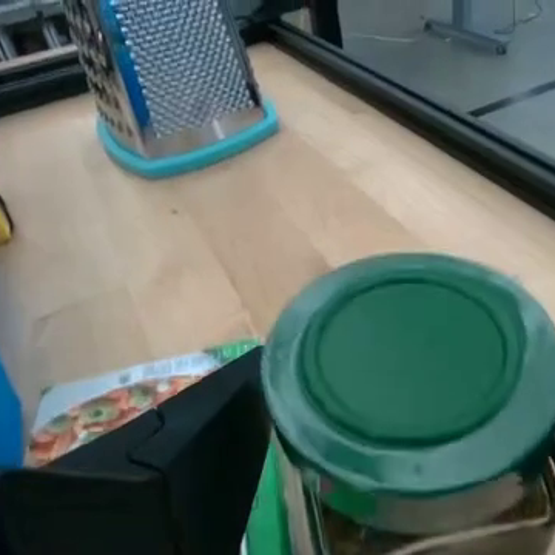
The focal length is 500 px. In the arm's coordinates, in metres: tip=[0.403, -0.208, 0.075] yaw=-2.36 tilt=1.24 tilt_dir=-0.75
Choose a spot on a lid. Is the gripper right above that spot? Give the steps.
Lid: pixel (413, 376)
Where the gripper would land: (413, 521)
Error right in the picture ≈ 0.002 m
Error up in the picture ≈ -0.027 m (as if seen from straight overhead; perspective puts the point's pixel above the landing spot)
Picture right, in the arm's axes = (cos(yaw), sin(yaw)) = (cos(-2.36), sin(-2.36)) = (-0.710, -0.704)
Picture up, in the arm's axes = (-sin(yaw), cos(yaw)) = (0.704, -0.710)
Move = error right × picture right + error up × picture up = 0.002 × (-0.710, -0.704) + (-0.027) × (0.704, -0.710) = (-0.020, 0.018) m
Goal = tip + move = (0.403, -0.208) + (-0.020, 0.018) = (0.383, -0.190) m
Distance to move = √((-0.020)² + 0.018²) = 0.027 m
Lined up (within 0.02 m)? 0.027 ≥ 0.02, so no
